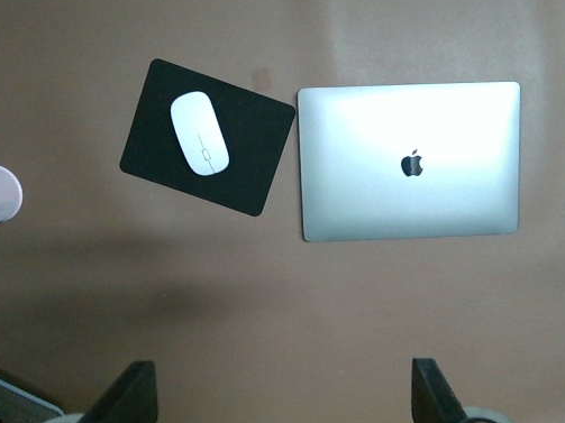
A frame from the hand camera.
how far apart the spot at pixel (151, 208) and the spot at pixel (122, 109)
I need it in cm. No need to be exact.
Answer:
roughly 14 centimeters
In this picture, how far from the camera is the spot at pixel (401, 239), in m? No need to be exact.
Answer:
The depth is 0.61 meters.
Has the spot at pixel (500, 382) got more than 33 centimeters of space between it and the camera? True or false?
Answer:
true
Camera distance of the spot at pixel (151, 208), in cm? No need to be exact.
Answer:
Around 62 centimeters.
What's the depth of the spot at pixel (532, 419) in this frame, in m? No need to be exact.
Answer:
Its depth is about 0.63 meters.
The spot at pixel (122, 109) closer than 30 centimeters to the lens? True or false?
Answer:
false
